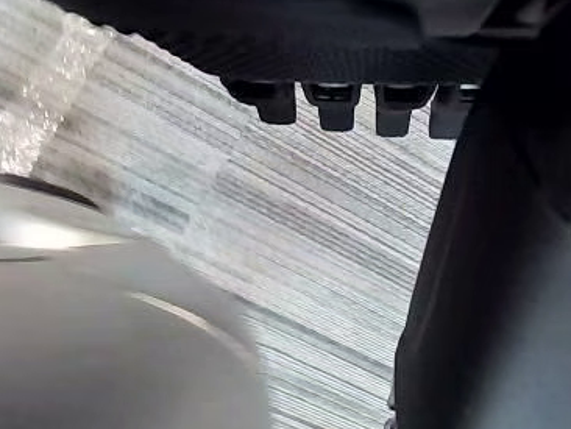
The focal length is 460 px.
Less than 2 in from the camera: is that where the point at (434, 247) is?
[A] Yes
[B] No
B
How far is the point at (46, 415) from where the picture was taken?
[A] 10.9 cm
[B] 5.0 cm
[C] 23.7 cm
A
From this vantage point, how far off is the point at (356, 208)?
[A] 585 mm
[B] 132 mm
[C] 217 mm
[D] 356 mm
A
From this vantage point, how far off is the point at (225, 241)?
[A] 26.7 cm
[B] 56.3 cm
B
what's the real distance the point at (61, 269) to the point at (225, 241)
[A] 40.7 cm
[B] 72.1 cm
A
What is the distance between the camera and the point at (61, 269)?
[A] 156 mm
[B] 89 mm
A
